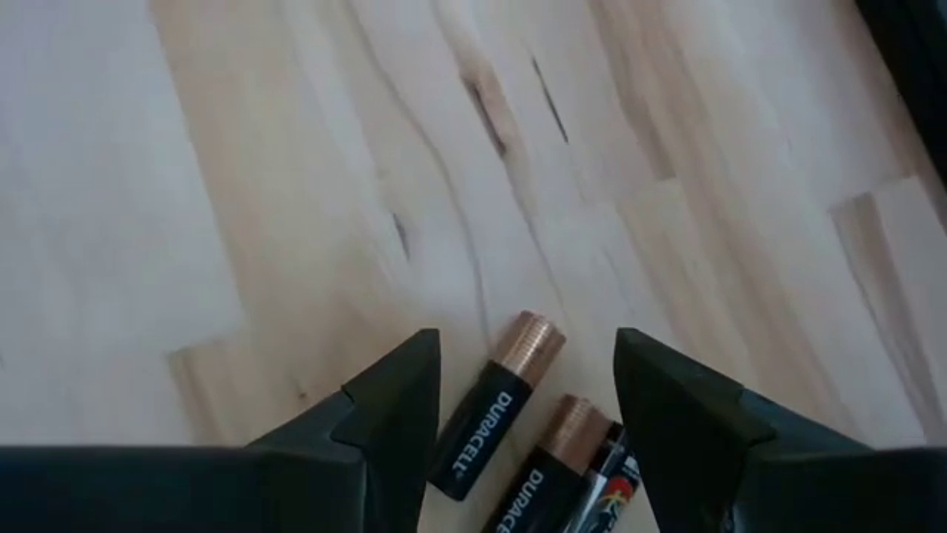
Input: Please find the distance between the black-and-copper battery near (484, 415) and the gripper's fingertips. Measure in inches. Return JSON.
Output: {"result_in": 0.9}
